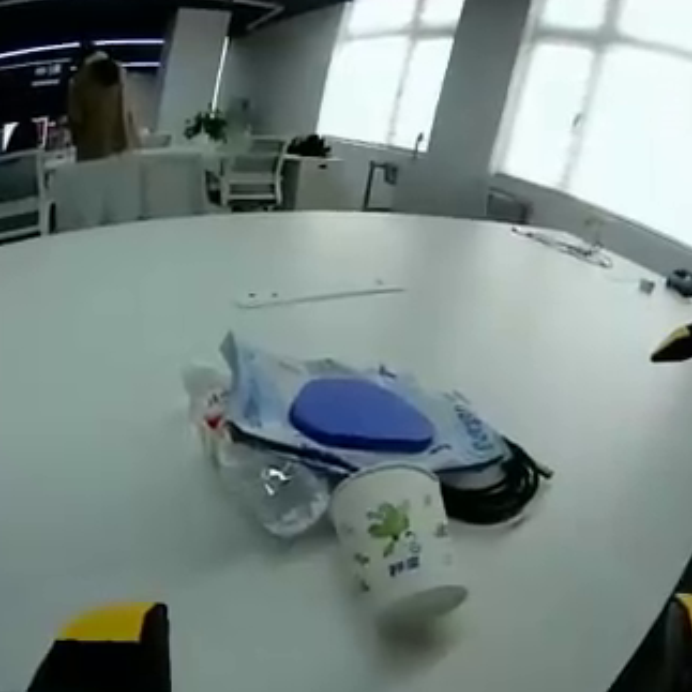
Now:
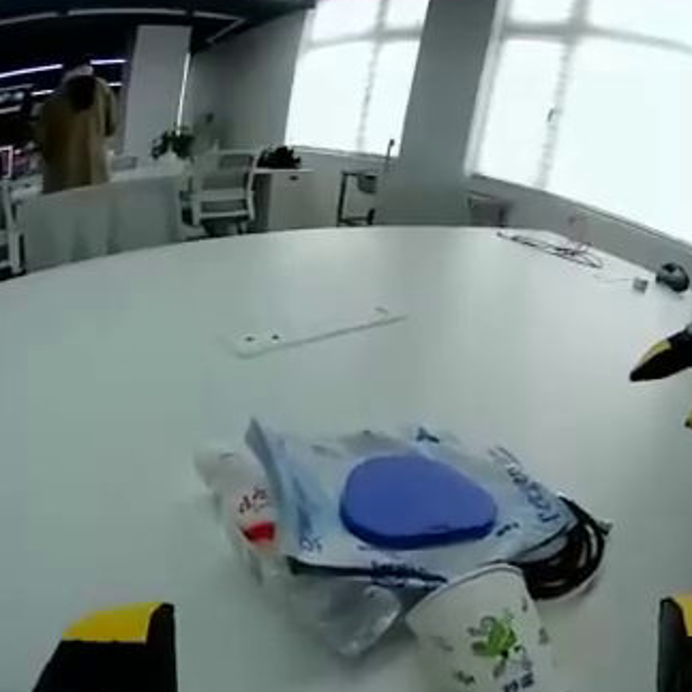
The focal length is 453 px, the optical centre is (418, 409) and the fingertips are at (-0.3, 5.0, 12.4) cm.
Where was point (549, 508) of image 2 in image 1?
[485, 440]
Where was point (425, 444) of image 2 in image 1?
[382, 378]
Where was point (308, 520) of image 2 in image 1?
[257, 407]
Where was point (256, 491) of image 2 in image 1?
[223, 391]
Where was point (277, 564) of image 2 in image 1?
[230, 449]
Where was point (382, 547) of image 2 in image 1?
[318, 442]
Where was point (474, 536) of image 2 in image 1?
[407, 450]
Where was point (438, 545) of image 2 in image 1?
[370, 449]
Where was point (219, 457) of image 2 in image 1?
[202, 372]
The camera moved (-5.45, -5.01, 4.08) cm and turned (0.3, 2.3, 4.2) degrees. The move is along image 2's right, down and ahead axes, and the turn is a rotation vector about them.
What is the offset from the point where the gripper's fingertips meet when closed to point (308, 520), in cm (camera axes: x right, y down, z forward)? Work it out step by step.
Match in image 1: (257, 407)
Lens distortion: small
Without the rotation = (257, 407) rotated by (-0.3, -2.3, -4.2) degrees = (237, 422)
Shift in y = 422 − 520 = -98 px
Pixels from centre = 422 − 409 = 13 px
Depth = (focal length × move down − pixels from centre × move ahead) ÷ shift = (453 × (-5.01) − 13 × 4.08) ÷ (-98) = (-2269.53 − 53.04) ÷ (-98) = -2322.57 ÷ (-98) = 23.7 cm
Right of the camera ≈ -6.0 cm
Down from the camera ≈ 6.0 cm
From the fingertips = (right, down, depth) − fingertips = (-6.0, 6.0, 23.7) − (-0.3, 5.0, 12.4) = (-5.7, 1.0, 11.3) cm
Would the fingertips close on that exact spot? no
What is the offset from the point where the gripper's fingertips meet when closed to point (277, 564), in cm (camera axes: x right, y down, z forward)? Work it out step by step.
Match in image 1: (230, 449)
Lens distortion: too large to triangulate
Estimated depth ≈ 23.7 cm
Right of the camera ≈ -8.0 cm
Down from the camera ≈ 8.8 cm
From the fingertips = (right, down, depth) − fingertips = (-8.0, 8.8, 23.7) − (-0.3, 5.0, 12.4) = (-7.7, 3.8, 11.3) cm
Would the fingertips close on that exact spot? no
